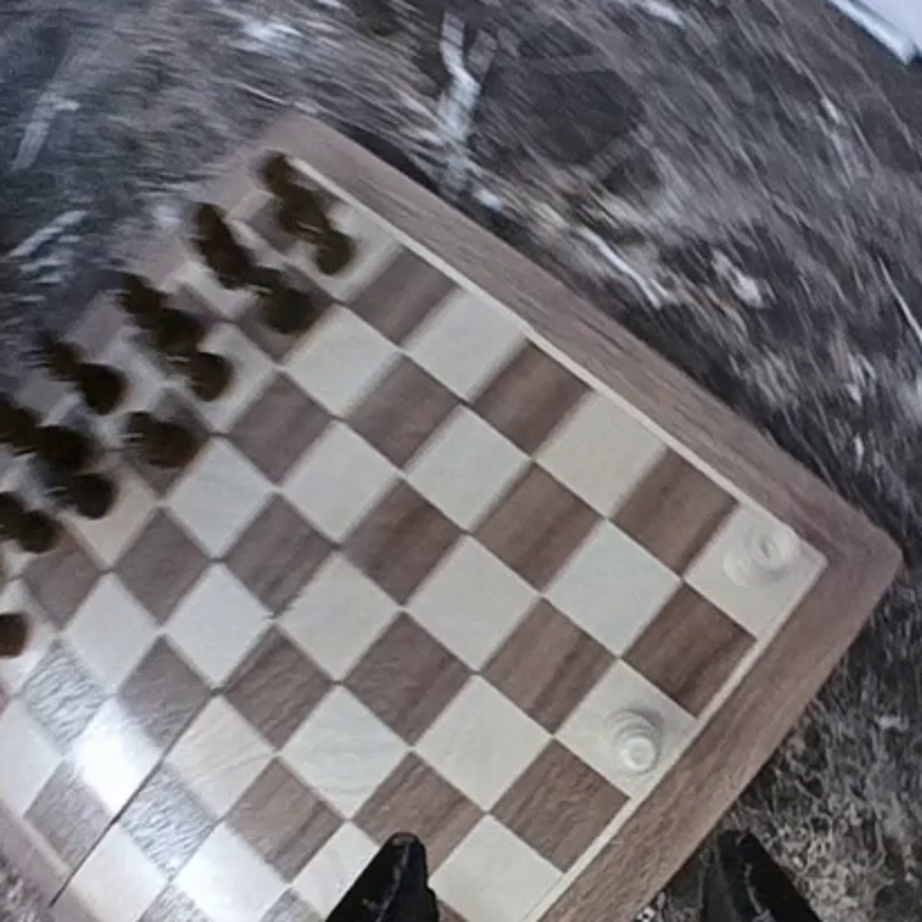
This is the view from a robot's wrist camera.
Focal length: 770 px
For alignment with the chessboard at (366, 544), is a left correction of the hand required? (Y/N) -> Y
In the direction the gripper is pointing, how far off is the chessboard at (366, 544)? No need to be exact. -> Roughly 14 centimetres
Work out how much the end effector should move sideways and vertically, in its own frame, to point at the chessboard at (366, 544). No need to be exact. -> 6 centimetres left and 3 centimetres down
